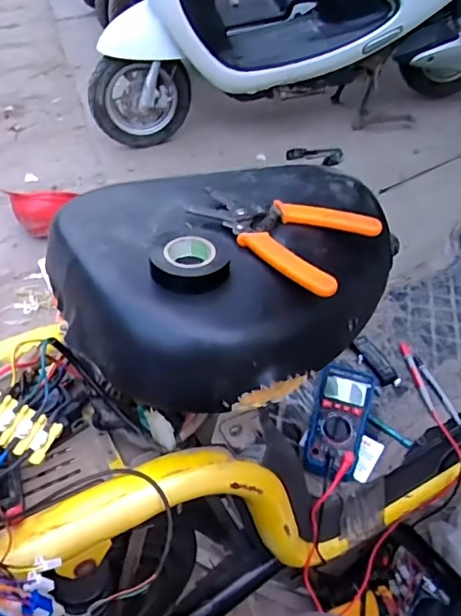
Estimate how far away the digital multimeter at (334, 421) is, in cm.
64.7
